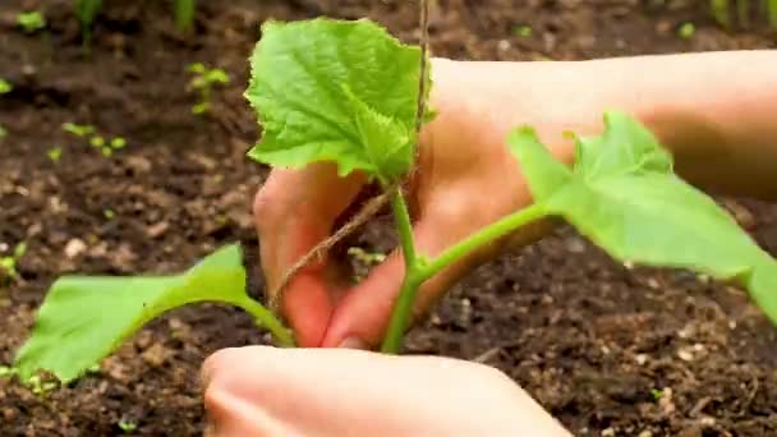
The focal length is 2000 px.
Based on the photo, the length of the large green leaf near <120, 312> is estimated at 85 mm.
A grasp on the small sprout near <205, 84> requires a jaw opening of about 21 mm.
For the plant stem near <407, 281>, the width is 6 mm.
